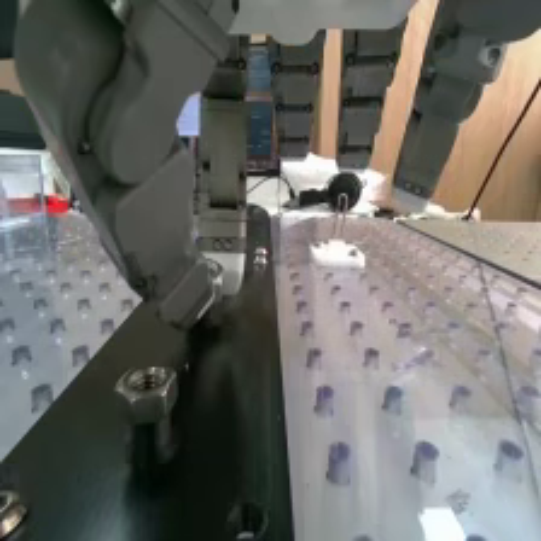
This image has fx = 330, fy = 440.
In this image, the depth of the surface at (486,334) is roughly 15.8cm.
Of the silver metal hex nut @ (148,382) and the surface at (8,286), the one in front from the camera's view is the silver metal hex nut @ (148,382).
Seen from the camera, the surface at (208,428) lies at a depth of 9.0cm.
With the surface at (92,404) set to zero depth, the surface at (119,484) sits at -2.4cm.
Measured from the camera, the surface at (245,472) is 7.7cm away.
